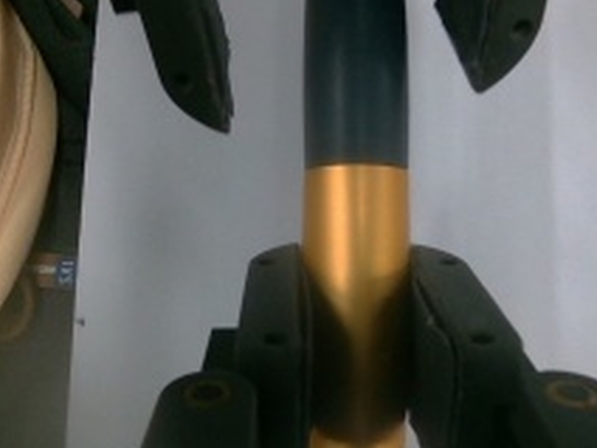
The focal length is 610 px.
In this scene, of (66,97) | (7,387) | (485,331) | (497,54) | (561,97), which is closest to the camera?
(485,331)

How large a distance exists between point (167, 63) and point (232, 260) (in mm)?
75

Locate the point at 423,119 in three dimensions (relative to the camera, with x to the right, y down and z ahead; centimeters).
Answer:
(3.1, -2.6, 15.4)

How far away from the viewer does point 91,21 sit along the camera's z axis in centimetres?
25.7

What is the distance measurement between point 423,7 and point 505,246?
0.064 metres

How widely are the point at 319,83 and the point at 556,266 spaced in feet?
0.282

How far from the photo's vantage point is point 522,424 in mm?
61

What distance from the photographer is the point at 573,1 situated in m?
0.152

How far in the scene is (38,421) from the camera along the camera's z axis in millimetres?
217

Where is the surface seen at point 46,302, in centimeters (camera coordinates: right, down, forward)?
(-9.5, 3.0, 22.9)

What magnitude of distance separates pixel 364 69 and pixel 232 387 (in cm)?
4.9

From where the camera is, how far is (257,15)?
0.539 ft

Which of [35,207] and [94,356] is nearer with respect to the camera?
[94,356]

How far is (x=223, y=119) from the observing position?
0.100 metres

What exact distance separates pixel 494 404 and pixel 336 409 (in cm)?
2.2

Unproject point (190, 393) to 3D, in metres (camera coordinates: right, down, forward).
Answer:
(-0.011, 0.018, 0.063)

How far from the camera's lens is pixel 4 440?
0.215 metres

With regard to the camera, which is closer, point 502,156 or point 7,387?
point 502,156

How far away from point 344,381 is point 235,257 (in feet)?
0.272

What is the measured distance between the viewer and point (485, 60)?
98 millimetres

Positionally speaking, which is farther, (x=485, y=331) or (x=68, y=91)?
(x=68, y=91)

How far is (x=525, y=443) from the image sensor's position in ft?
0.195

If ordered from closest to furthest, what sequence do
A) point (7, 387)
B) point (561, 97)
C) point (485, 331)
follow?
point (485, 331), point (561, 97), point (7, 387)
